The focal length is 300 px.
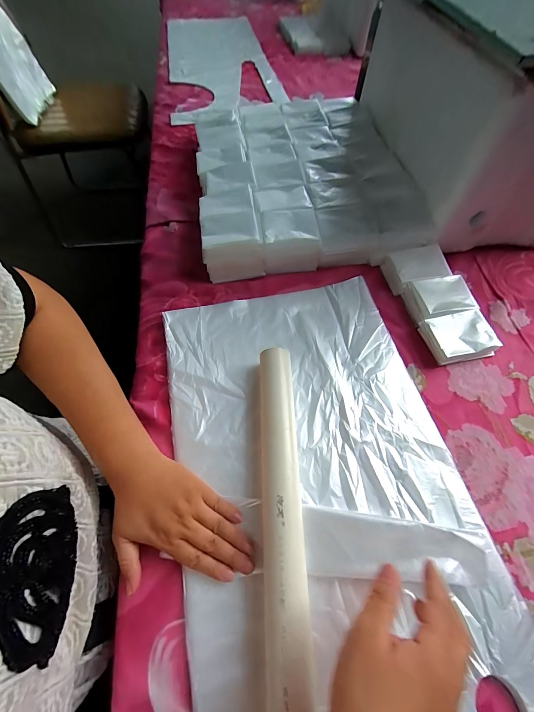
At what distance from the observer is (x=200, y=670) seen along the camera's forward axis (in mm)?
253

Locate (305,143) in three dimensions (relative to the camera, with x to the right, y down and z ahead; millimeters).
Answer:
(73, -408, 568)

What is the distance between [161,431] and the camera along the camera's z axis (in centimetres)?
36.1

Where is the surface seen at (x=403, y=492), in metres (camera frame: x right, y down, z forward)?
(0.150, 0.150, 0.326)

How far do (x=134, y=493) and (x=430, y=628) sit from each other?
263 mm

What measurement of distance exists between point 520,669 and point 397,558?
0.412 ft

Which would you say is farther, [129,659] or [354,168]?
[354,168]

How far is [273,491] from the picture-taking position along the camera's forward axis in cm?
29.1

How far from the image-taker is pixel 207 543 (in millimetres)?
289

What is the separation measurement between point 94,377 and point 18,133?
4.343 ft

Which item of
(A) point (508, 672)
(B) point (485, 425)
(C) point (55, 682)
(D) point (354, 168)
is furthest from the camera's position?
(D) point (354, 168)

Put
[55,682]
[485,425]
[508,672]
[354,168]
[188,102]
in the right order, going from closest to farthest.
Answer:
1. [55,682]
2. [508,672]
3. [485,425]
4. [354,168]
5. [188,102]

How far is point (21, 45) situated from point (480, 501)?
1827 mm

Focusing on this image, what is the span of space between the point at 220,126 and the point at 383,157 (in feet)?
1.133

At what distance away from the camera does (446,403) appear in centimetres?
38.3

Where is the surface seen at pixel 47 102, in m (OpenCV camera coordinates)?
(-0.787, -0.908, 1.059)

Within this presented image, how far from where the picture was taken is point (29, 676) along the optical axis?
0.177 meters

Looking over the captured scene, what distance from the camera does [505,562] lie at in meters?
0.301

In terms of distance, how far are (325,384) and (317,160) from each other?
0.412 m

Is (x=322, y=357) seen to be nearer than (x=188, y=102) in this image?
Yes

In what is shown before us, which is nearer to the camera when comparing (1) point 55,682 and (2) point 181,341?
(1) point 55,682

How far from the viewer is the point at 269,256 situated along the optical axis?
1.490 ft

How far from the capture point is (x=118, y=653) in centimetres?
26.6
